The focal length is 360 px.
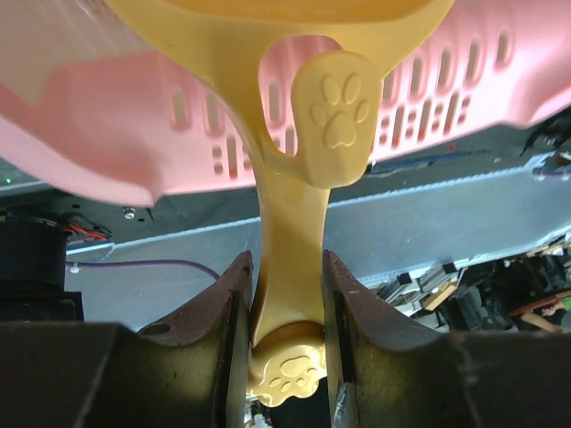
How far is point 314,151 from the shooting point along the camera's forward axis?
8.8cm

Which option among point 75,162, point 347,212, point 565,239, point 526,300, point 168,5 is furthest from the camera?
point 526,300

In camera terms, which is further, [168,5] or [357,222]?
[357,222]

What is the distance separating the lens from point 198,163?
15.3 centimetres

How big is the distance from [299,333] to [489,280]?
3.95 metres

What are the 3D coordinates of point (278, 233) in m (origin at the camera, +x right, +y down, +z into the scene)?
(-0.002, 0.006, 0.112)

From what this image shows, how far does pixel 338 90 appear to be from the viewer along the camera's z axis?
8.2cm

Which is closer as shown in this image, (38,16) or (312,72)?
(312,72)

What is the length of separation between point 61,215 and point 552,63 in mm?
345

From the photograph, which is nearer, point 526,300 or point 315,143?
point 315,143

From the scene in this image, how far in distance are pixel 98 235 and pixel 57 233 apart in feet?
0.16

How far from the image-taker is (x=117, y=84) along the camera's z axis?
12.4cm

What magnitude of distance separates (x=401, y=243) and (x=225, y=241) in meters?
0.32

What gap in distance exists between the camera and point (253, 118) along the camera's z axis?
0.09 metres

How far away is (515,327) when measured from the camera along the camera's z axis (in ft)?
10.38

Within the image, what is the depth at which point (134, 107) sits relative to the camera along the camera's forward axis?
12.8 cm

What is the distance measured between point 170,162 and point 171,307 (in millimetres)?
511

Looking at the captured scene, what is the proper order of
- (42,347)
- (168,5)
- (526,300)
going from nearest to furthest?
(42,347) → (168,5) → (526,300)

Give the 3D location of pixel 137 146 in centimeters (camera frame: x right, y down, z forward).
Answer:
(-5.5, -2.5, 13.6)

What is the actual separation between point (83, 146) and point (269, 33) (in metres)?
0.08

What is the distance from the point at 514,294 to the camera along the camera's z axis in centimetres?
320.1

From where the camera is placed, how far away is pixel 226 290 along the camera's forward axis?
100 mm

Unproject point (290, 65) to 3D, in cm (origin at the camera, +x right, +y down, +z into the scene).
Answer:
(0.2, -5.7, 13.6)
